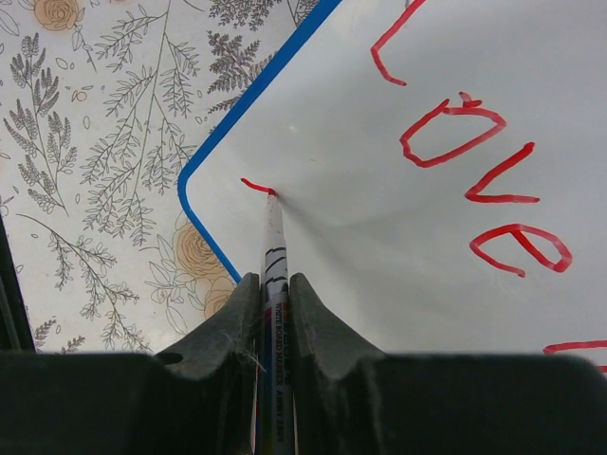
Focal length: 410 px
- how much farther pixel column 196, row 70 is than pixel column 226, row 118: 7.2 cm
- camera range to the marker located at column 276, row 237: 16.0 cm
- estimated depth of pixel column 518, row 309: 15.7 cm
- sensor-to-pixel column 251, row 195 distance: 19.9 cm
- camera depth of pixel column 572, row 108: 12.2 cm
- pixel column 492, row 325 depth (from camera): 16.5 cm
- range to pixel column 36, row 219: 23.6 cm
